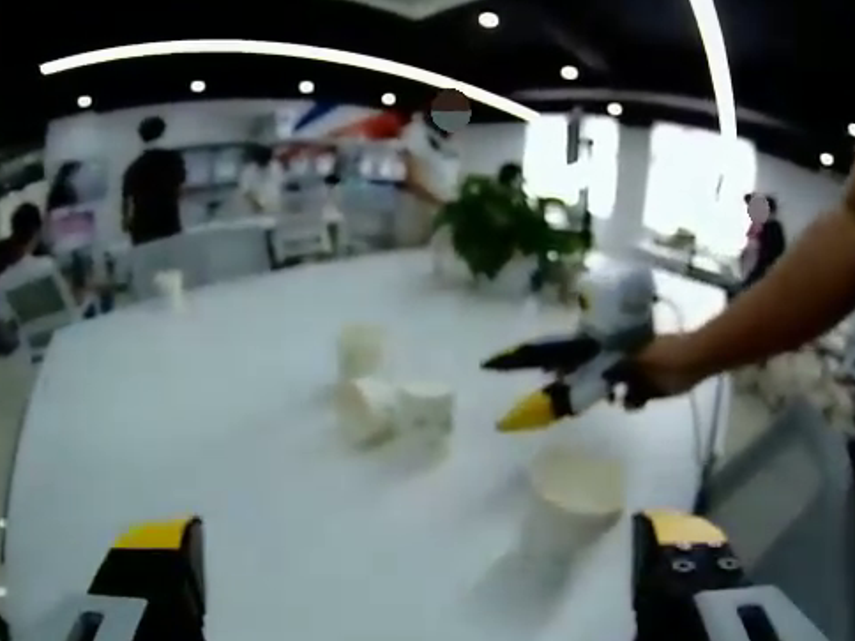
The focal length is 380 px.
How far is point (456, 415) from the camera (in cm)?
45.7
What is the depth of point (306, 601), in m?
0.228
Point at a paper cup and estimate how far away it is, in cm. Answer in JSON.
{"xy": [363, 401], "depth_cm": 37.4}
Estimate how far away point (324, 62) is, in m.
4.633
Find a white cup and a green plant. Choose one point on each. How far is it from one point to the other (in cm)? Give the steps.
White cup: at (359, 341), depth ≈ 48.1 cm
Green plant: at (497, 225), depth ≈ 86.2 cm
Difference in the image plane ≈ 41.5 cm
Depth difference = 86.2 - 48.1 = 38.1 cm
Total distance = √(difference in the image plane² + depth difference²) = √(41.5² + 38.1²) = 56.3 cm
